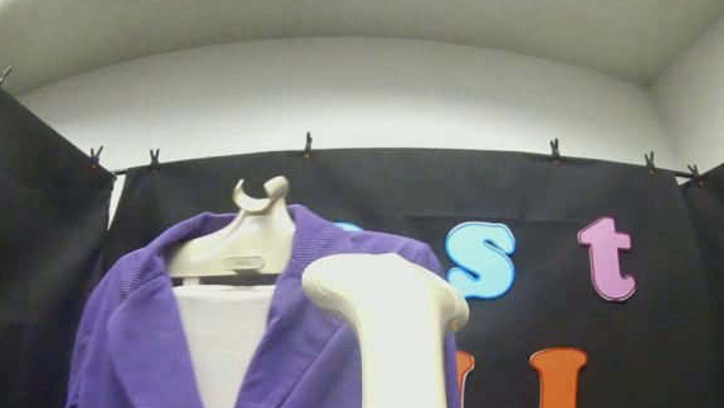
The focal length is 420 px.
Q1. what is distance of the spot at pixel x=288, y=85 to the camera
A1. 74.4 inches

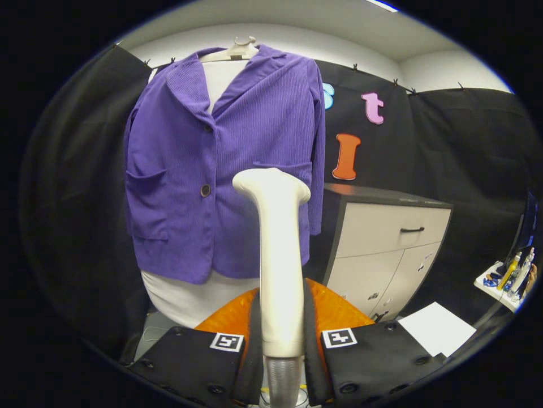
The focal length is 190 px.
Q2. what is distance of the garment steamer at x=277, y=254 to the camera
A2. 4.8 inches

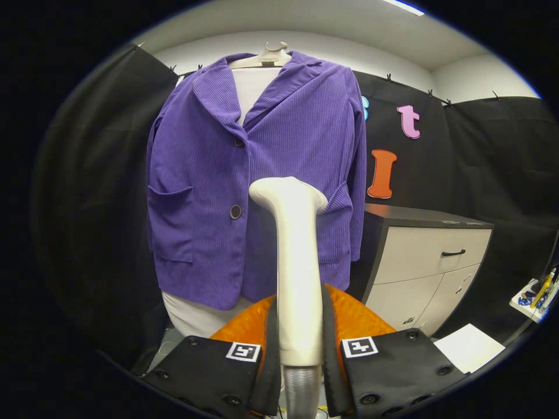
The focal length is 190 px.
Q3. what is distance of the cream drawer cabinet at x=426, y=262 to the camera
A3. 13.3 inches

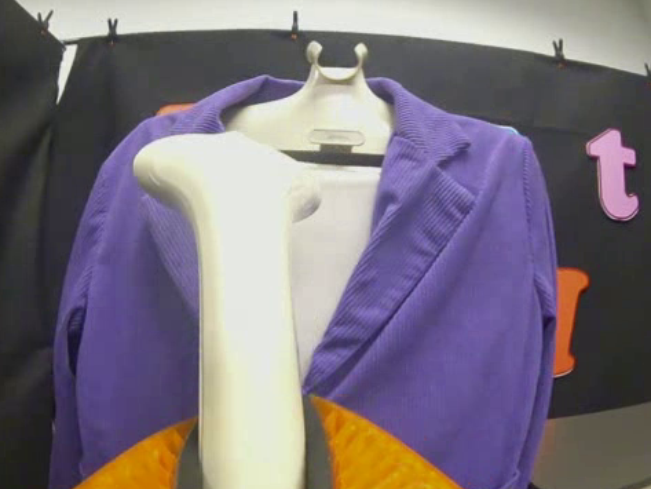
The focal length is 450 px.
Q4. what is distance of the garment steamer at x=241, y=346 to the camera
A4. 4.7 inches

